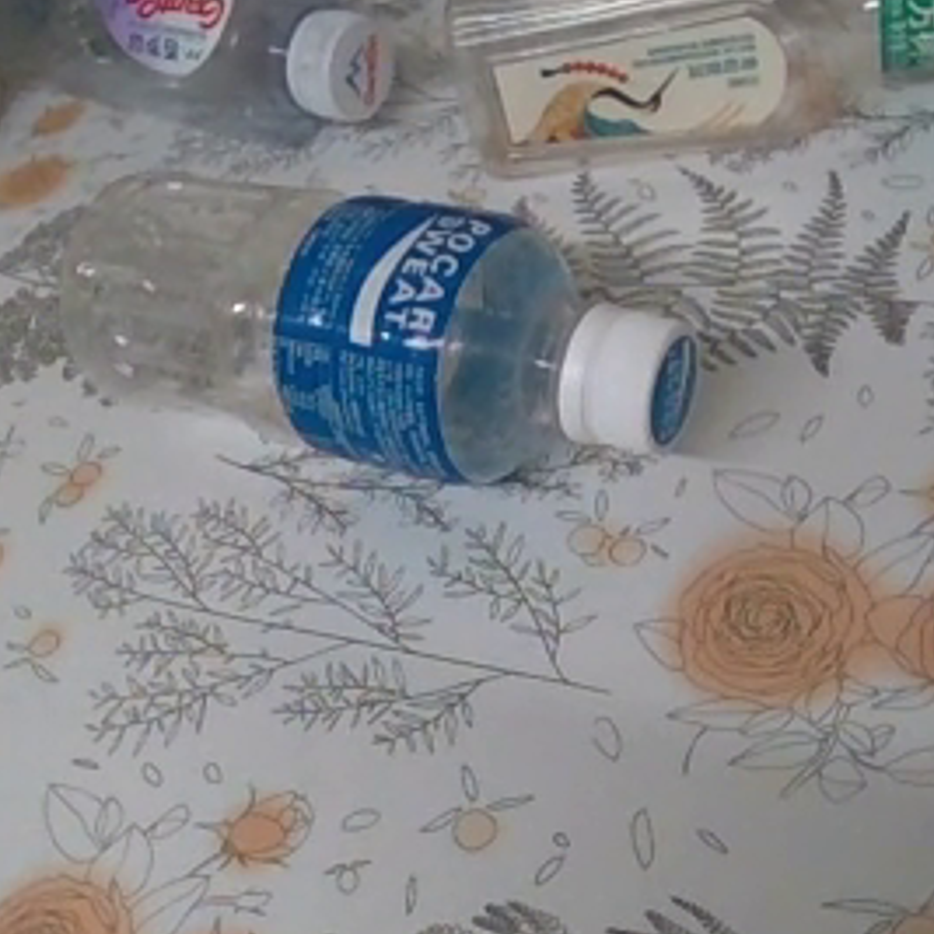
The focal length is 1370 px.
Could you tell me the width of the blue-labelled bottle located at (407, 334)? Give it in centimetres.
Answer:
To fit around the blue-labelled bottle located at (407, 334), the fingers should spread 5.9 cm.
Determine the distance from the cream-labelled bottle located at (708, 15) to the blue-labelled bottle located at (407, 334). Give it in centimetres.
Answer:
The real-world distance between the cream-labelled bottle located at (708, 15) and the blue-labelled bottle located at (407, 334) is approximately 13.7 cm.
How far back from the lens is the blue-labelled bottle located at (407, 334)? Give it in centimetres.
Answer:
From the lens, the blue-labelled bottle located at (407, 334) is about 29.7 cm away.
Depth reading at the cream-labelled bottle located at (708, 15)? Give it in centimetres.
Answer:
The camera is separated from the cream-labelled bottle located at (708, 15) by 35.6 cm.
